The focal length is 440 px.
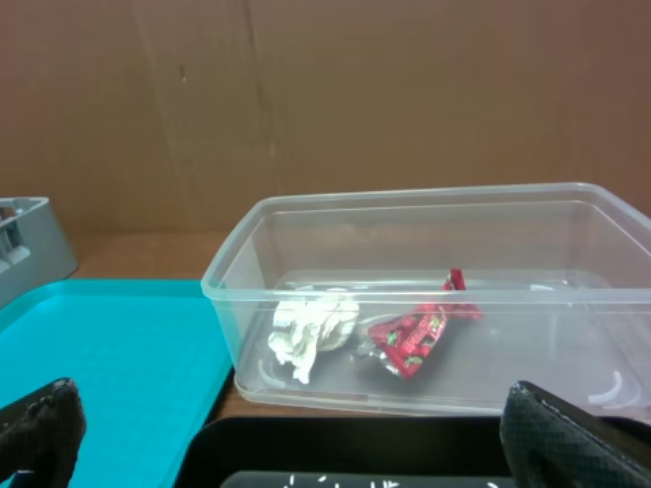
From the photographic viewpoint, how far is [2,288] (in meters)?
0.473

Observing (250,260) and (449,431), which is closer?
(449,431)

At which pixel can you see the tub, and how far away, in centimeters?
(456, 204), 43.1 centimeters

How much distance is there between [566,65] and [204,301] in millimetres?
489

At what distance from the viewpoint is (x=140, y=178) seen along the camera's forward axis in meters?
0.642

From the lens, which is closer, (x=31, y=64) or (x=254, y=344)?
(x=254, y=344)

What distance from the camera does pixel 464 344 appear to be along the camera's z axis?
0.294 metres

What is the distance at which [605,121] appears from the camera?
21.39 inches

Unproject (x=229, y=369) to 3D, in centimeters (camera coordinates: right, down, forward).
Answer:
(-8.0, 10.5, 36.3)

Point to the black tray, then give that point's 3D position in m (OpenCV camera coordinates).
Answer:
(266, 441), at (-0.038, 0.126, 0.278)

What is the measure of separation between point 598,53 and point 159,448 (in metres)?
0.591

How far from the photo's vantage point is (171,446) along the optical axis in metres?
0.308

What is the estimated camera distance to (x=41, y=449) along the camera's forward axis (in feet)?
0.250

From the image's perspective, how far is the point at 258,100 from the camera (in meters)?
0.570

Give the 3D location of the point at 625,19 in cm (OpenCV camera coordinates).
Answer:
(32.1, -24.1, 49.4)

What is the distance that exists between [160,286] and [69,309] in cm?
10.9

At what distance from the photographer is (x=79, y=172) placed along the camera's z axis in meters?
0.650

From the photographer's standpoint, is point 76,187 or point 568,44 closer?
point 568,44

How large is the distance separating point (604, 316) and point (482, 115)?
34.8 cm
